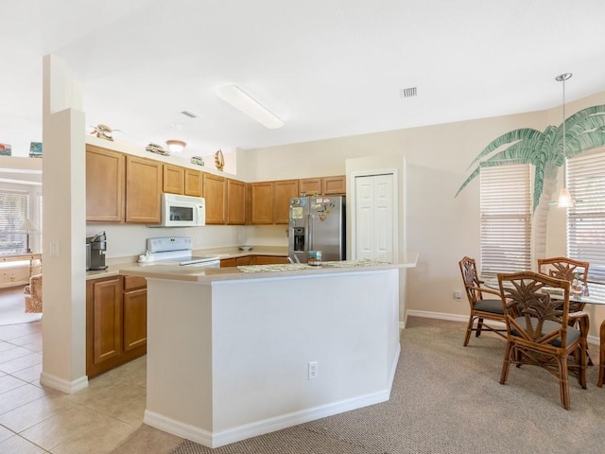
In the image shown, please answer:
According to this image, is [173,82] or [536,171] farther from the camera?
[536,171]

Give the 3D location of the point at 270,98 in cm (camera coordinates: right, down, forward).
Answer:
(-39, -158, 353)

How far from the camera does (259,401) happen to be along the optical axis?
6.27 ft

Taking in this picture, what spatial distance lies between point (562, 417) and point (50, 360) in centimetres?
419

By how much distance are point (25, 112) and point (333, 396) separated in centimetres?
495

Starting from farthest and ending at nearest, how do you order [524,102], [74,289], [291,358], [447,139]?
[447,139], [524,102], [74,289], [291,358]

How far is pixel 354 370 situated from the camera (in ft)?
7.17

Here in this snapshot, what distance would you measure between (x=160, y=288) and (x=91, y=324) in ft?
4.14

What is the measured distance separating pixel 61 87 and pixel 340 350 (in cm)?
337

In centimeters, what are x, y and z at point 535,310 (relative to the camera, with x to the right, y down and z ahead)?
(193, 69, 238)

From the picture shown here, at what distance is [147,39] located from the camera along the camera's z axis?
239cm

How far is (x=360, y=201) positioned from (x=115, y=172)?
3168 millimetres

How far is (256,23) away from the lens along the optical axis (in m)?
2.23

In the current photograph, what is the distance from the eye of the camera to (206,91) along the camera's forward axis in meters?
3.29

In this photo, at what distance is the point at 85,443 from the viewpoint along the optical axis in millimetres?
1850

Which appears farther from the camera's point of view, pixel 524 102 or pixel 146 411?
pixel 524 102

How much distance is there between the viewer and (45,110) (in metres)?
2.58

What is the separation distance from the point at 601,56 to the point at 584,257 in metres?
2.26

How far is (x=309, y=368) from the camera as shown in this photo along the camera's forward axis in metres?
2.04

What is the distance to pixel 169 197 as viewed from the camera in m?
3.82

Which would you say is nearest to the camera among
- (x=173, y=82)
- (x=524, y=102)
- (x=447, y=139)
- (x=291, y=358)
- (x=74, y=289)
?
(x=291, y=358)

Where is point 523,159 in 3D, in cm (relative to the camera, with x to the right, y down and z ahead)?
(309, -95, 402)

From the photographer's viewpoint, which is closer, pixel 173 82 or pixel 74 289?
pixel 74 289
